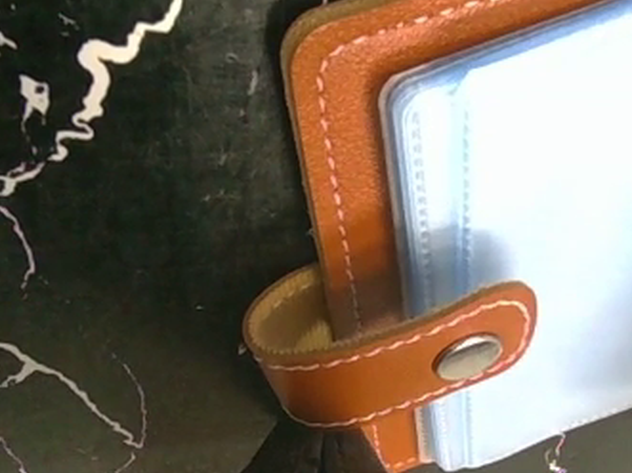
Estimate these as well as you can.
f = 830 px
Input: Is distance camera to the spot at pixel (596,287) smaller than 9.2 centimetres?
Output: no
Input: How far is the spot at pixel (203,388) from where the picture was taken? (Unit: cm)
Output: 13.1 centimetres
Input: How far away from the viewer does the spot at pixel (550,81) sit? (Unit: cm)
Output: 9.6 centimetres
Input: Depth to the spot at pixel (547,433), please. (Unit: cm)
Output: 16.0 centimetres
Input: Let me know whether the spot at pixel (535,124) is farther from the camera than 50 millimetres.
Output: yes
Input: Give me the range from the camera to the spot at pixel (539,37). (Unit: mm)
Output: 93 millimetres
